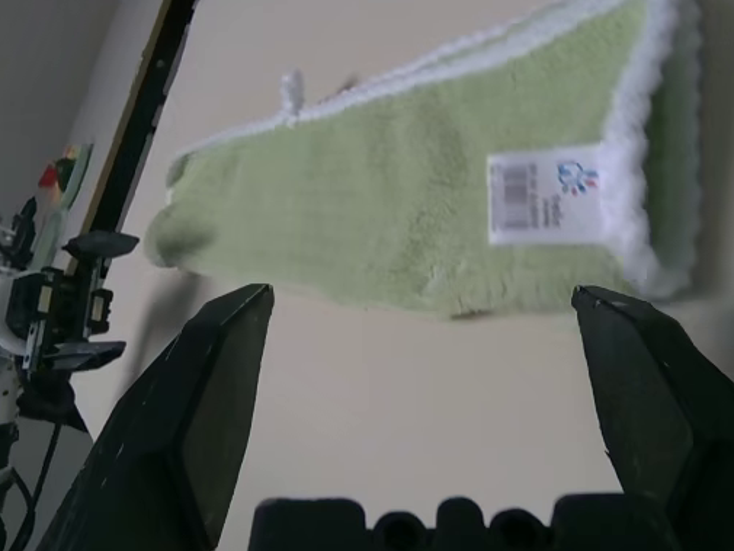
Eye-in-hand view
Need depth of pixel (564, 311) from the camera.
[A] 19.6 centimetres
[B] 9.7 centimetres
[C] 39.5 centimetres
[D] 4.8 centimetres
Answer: [A] 19.6 centimetres
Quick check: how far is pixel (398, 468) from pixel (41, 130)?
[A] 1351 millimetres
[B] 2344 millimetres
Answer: [B] 2344 millimetres
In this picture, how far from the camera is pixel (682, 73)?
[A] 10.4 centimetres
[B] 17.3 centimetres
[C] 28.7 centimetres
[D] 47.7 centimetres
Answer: [B] 17.3 centimetres
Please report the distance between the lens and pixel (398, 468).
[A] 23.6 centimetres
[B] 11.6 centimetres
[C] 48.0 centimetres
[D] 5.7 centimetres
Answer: [A] 23.6 centimetres
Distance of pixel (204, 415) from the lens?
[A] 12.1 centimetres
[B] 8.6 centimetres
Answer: [B] 8.6 centimetres
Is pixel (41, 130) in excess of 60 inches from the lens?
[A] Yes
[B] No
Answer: [A] Yes
